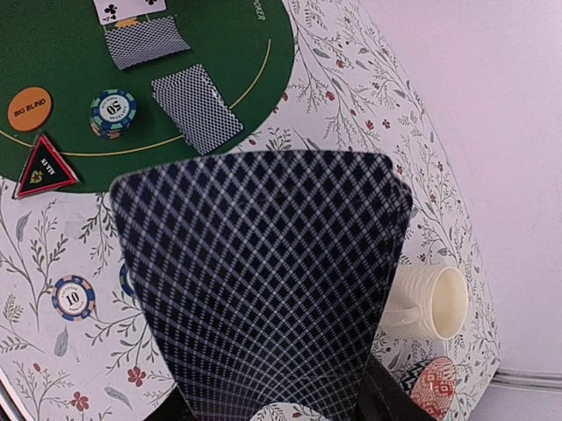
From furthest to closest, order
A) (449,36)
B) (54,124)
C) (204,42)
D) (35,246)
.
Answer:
1. (449,36)
2. (204,42)
3. (54,124)
4. (35,246)

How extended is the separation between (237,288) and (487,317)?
2.131 feet

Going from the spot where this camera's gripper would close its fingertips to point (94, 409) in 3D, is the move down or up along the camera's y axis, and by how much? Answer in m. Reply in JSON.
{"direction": "down", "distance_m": 0.127}

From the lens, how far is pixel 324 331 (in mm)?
68

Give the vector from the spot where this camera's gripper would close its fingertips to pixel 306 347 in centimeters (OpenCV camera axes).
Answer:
(0.5, -1.8, -2.4)

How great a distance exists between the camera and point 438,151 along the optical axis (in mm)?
493

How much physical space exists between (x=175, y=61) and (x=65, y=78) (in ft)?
0.401

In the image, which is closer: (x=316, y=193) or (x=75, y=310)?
(x=316, y=193)

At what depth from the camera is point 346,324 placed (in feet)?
0.220

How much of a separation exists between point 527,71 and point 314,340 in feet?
1.674

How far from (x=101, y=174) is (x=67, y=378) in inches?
7.40

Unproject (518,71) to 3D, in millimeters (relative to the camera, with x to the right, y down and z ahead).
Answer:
(369, -215, 332)

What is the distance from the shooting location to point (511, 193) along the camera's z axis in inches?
16.48

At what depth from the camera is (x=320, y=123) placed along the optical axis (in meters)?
0.368

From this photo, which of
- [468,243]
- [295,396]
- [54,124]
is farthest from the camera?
[468,243]

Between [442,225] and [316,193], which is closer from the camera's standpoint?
[316,193]

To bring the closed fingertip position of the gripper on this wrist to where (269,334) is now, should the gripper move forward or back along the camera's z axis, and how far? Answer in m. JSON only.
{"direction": "back", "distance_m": 0.028}

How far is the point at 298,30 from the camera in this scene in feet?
1.275

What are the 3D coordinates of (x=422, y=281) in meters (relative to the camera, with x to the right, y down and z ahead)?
(0.157, 0.082, 0.304)

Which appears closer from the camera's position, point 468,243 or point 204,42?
point 204,42

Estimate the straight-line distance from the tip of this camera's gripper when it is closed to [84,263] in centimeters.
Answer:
21.2

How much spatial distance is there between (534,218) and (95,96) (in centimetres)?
65.5

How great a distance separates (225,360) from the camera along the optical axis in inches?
2.48

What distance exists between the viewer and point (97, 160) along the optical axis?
0.774 ft

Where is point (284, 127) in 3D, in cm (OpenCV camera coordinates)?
(0.2, -9.5, 34.0)

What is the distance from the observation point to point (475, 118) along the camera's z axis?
0.428 meters

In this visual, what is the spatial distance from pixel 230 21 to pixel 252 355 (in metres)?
0.392
